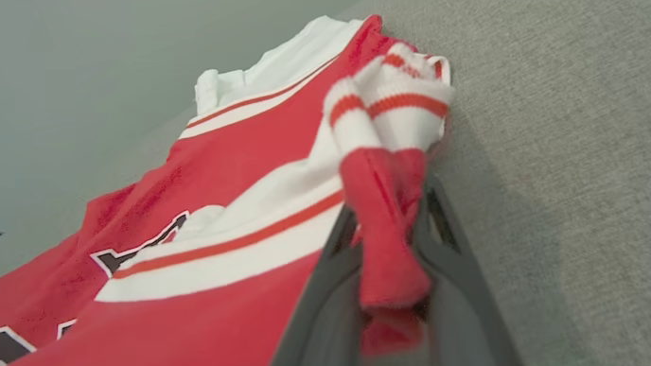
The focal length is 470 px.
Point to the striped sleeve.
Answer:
[387, 235]

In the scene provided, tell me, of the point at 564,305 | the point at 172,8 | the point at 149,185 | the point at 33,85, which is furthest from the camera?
the point at 33,85

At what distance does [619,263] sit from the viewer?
5.05 inches

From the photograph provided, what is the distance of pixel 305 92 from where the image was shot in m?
0.263

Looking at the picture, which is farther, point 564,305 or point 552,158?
point 552,158

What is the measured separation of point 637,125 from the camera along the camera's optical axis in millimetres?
144

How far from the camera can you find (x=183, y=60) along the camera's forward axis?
2.322 feet

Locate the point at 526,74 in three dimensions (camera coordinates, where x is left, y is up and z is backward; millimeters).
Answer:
(-83, 45, -183)

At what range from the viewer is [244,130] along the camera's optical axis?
27.6 cm

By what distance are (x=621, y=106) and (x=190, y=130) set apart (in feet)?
0.808

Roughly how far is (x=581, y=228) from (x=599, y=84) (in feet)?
0.191

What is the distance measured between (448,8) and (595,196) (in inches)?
5.75

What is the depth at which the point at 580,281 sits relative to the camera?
0.133 metres

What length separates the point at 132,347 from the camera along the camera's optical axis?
0.168 metres

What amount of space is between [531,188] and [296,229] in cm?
8.2

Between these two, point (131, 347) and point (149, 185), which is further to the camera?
point (149, 185)

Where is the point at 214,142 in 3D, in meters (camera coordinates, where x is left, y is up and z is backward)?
(0.065, 0.024, -0.286)

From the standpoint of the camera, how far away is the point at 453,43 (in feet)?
0.730
